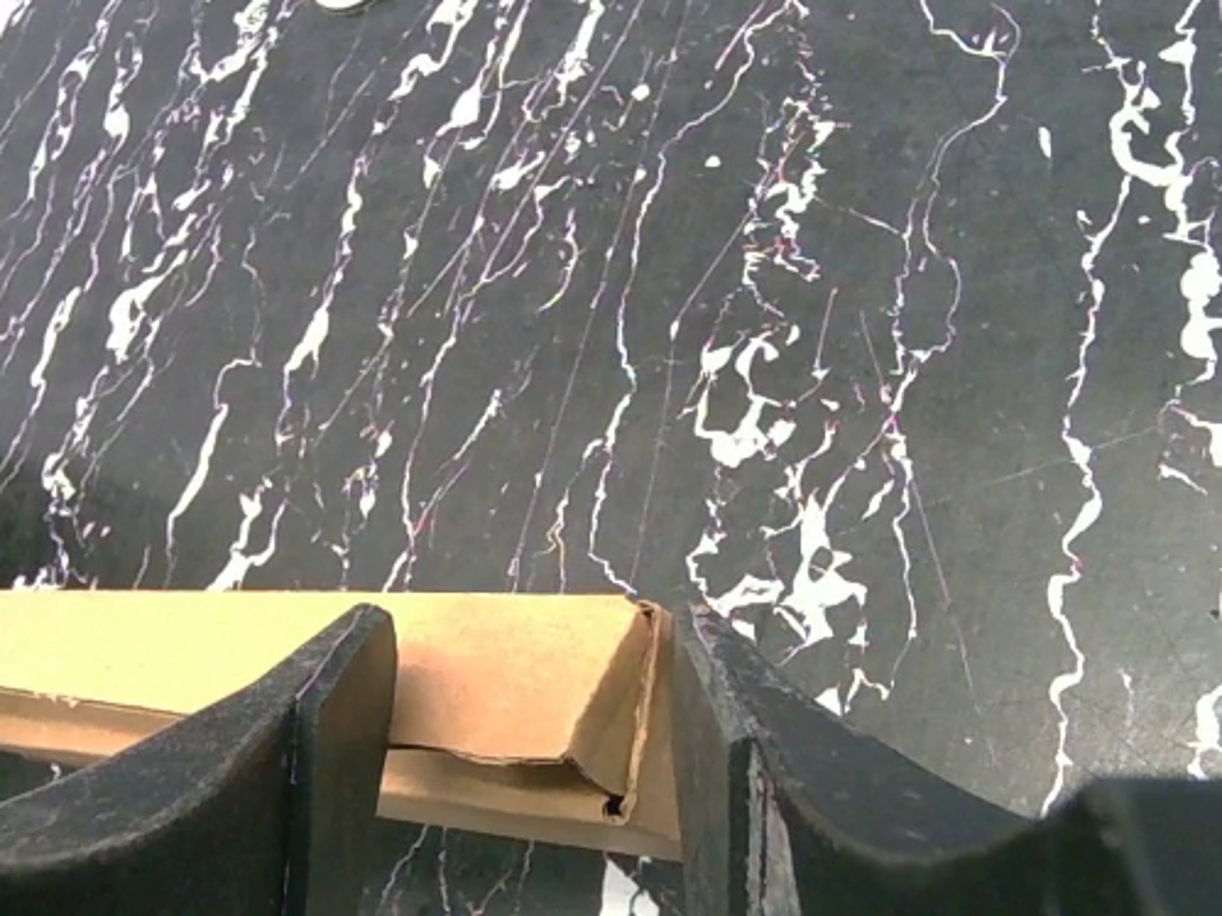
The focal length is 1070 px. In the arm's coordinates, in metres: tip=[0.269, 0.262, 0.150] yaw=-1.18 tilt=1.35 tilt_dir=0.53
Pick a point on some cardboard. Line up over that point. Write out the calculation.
Cardboard: at (50, 677)
Spot straight below the gripper: (526, 631)
Gap right in the image ≈ -0.096 m
Gap up in the image ≈ 0.005 m (measured in the arm's xy plane; from this camera angle, the point appears below the landing spot)
Image right, in the arm's axes = (cos(yaw), sin(yaw)) = (cos(-1.18), sin(-1.18)) = (0.381, -0.925)
Image up, in the arm's axes = (-sin(yaw), cos(yaw)) = (0.925, 0.381)
Move = gap right * image right + gap up * image up = -0.096 * (0.381, -0.925) + 0.005 * (0.925, 0.381) = (-0.032, 0.091) m
New position = tip + move = (0.269, 0.262) + (-0.032, 0.091) = (0.237, 0.353) m
Distance to move = sqrt((-0.032)^2 + 0.091^2) = 0.096 m
Lined up already (within 0.02 m)? 0.096 >= 0.02, so no
